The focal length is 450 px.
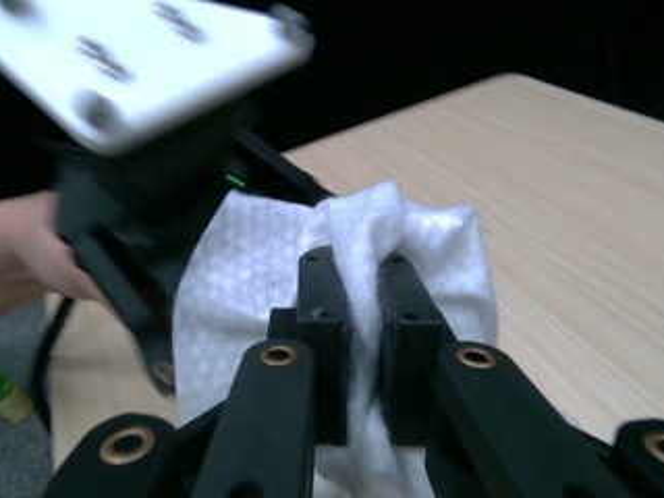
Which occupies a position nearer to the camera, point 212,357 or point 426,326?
point 426,326

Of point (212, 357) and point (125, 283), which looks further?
point (125, 283)

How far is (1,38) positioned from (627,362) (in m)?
0.323

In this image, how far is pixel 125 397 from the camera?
0.928 ft

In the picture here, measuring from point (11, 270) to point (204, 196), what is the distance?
0.408ft

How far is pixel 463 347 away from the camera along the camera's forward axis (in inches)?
2.83

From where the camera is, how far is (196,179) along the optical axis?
14.2 cm

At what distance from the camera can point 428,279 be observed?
0.368 ft

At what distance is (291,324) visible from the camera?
3.36 inches

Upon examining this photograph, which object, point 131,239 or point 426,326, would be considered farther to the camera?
point 131,239

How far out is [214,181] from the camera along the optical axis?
149mm

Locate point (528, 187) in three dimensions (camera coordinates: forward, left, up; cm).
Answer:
(41.0, -17.3, 5.4)

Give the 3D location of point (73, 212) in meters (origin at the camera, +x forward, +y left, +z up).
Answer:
(0.133, 0.079, 0.011)

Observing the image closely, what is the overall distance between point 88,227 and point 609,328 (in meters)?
0.299

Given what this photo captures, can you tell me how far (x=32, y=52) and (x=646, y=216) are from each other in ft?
1.360

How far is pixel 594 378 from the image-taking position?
26.7 centimetres

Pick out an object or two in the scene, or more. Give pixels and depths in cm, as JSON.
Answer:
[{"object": "wipe", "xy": [247, 270], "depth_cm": 10.9}]

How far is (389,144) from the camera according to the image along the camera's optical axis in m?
0.496
